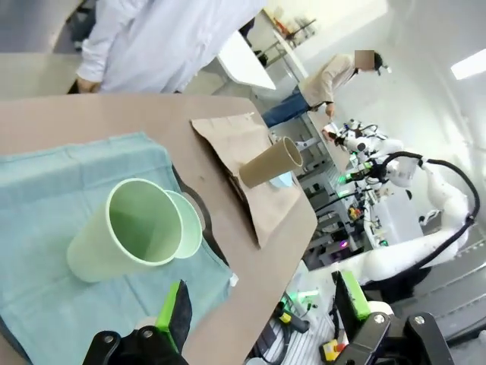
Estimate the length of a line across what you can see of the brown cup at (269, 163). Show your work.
True size: about 7.5 cm
Endpoints: (263, 152), (276, 177)
Size in pixels = sqrt((276 - 263)^2 + (177 - 152)^2) = 28 px
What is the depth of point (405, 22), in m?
3.149
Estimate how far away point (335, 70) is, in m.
2.233
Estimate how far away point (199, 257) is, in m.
0.495
